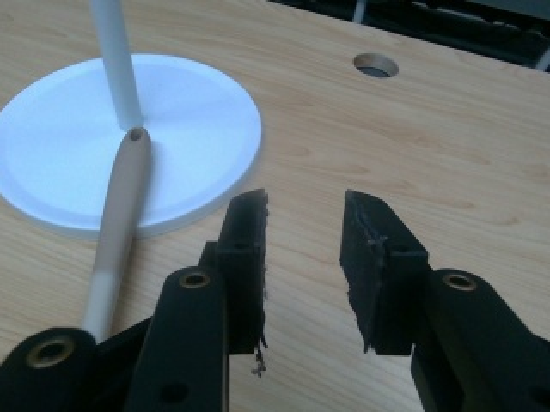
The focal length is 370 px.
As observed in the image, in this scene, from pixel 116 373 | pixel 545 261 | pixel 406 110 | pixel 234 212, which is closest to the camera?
pixel 116 373

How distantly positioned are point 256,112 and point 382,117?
12.0 centimetres

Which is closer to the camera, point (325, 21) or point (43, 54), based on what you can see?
point (43, 54)

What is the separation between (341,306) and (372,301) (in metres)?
0.157

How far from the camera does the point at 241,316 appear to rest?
0.077 meters

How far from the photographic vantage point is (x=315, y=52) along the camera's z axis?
41.6 centimetres

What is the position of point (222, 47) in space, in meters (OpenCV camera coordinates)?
(-0.057, -0.174, 0.405)

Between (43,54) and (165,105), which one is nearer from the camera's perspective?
(165,105)

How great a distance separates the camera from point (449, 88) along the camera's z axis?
0.394m

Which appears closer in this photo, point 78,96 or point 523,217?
point 523,217

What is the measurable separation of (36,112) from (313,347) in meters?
0.281

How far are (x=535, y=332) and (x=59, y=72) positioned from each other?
421 mm

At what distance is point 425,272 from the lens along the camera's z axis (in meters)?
0.074

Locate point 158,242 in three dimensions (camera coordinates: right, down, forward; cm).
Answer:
(-7.7, 2.4, 24.5)

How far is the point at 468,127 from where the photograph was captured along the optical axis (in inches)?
13.87

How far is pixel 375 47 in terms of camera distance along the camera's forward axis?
435 millimetres

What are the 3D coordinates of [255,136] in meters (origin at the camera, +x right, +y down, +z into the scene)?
(-0.016, -0.056, 0.300)

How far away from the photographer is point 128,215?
0.228 metres

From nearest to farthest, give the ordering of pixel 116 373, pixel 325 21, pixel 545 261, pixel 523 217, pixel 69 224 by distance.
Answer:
pixel 116 373
pixel 69 224
pixel 545 261
pixel 523 217
pixel 325 21

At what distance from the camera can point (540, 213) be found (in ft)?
0.956

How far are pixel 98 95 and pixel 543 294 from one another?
1.216 ft

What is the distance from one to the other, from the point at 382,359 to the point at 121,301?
0.505ft

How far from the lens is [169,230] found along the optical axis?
25.0 centimetres
